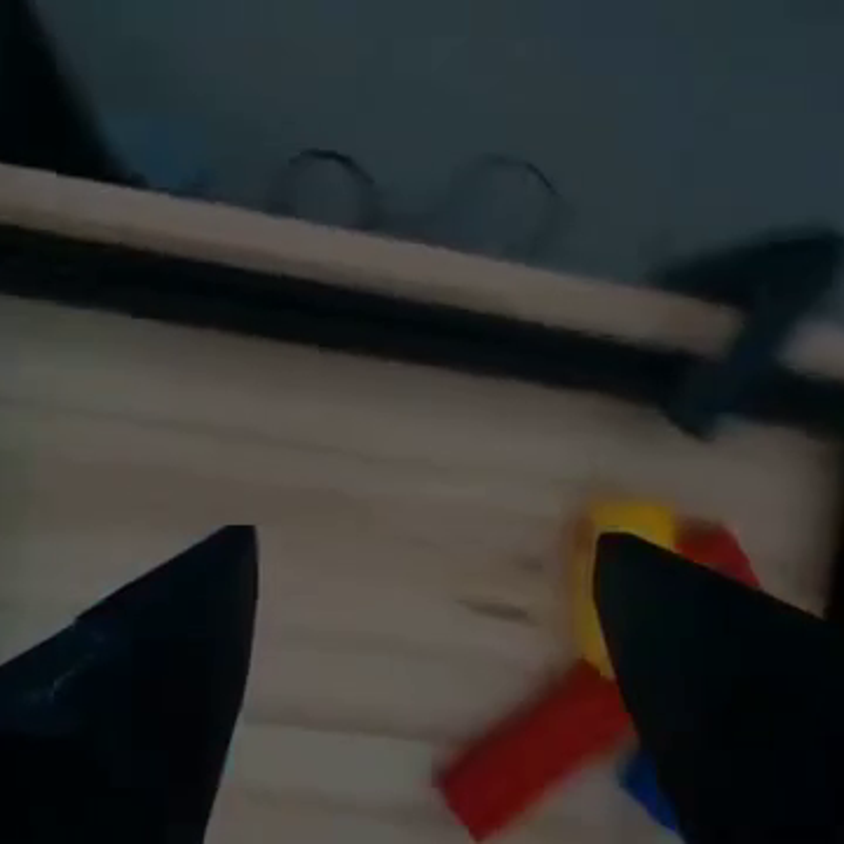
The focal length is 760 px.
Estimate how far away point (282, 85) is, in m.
0.262
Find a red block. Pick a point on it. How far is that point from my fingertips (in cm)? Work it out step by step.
Where the fingertips would meet: at (437, 556), depth ≈ 10.9 cm
Red block: at (573, 725), depth ≈ 26.7 cm
Forward = object depth - fingertip depth = 26.7 - 10.9 = 15.8 cm
Right of the fingertips ≈ 6.3 cm
Down from the fingertips ≈ 8.7 cm
Distance = √(forward² + right² + down²) = √(15.8² + 6.3² + 8.7²) = 19.1 cm
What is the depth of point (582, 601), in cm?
27.6
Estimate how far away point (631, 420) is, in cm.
28.0
